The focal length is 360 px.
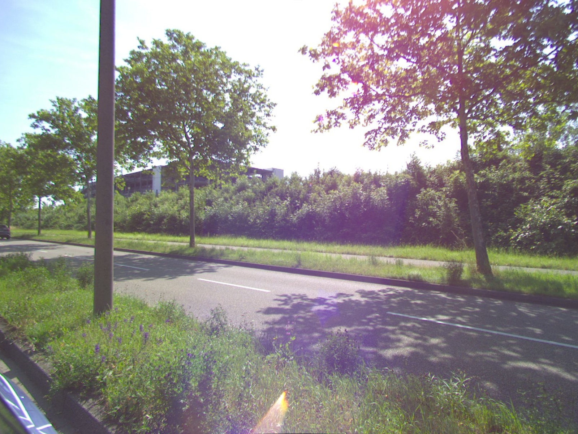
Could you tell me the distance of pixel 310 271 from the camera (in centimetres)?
1153

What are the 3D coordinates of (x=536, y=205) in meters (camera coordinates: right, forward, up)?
(14.26, 20.27, 0.65)

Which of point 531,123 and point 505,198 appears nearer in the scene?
point 531,123

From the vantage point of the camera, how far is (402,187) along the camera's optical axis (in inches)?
1003

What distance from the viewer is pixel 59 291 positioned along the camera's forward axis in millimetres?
6773

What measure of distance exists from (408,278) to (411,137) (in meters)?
6.21

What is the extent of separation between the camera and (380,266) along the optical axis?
12.9 meters

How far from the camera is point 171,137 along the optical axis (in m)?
19.8

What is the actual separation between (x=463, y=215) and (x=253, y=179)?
26.8m

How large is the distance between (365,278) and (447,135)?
6727 mm

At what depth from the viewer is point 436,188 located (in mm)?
25824

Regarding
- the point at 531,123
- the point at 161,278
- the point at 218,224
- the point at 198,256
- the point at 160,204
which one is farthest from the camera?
the point at 160,204

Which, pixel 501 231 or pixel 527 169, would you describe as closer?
pixel 501 231

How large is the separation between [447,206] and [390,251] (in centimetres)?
619

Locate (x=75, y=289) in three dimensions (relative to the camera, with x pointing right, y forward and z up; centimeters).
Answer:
(-423, 730, -140)

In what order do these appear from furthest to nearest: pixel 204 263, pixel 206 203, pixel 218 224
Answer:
pixel 206 203 > pixel 218 224 > pixel 204 263

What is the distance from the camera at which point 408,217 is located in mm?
23466

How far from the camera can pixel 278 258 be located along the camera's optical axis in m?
14.7

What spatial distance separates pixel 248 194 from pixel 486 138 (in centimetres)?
2818

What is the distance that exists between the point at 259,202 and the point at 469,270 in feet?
95.7

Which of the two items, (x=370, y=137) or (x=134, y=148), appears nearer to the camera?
(x=370, y=137)

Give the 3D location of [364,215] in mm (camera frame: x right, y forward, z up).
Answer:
(5300, 24963, 92)

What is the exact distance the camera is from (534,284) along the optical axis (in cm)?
830
